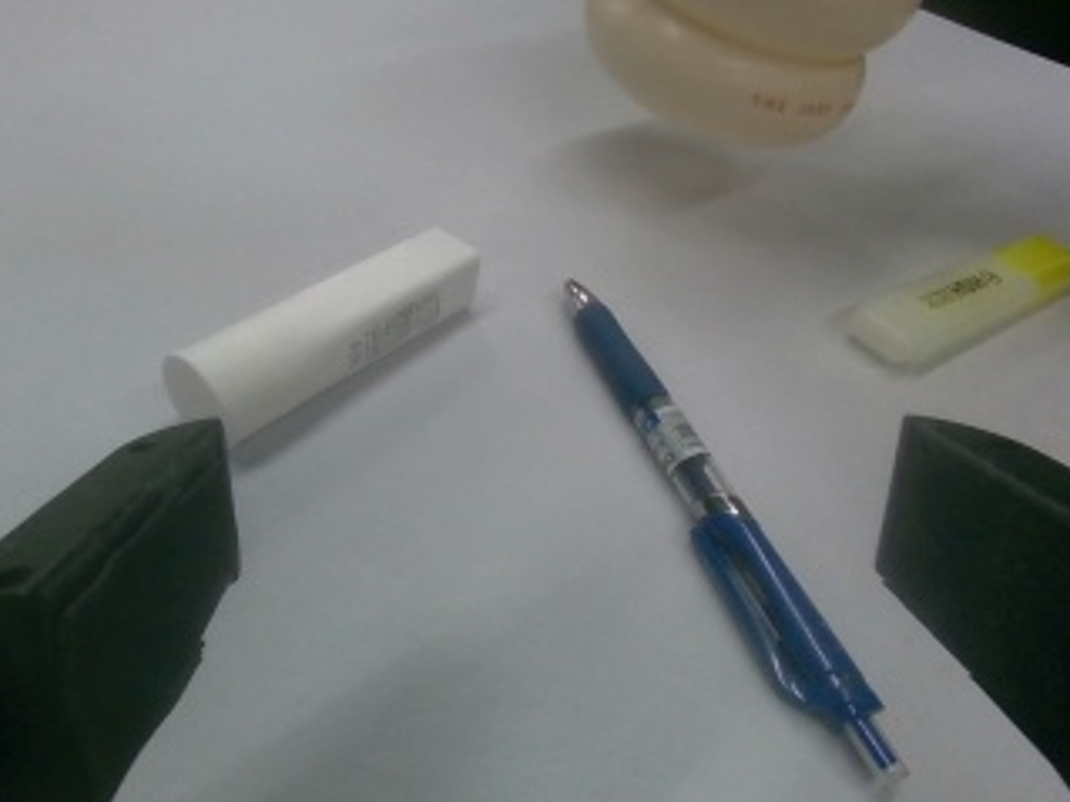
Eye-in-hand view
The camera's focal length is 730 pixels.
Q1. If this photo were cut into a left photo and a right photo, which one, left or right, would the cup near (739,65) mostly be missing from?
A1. Left

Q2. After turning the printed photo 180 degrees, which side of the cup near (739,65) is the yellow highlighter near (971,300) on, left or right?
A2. Left

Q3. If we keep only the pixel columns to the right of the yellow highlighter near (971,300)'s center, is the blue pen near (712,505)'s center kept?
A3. No

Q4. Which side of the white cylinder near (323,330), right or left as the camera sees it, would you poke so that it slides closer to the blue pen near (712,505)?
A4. Left

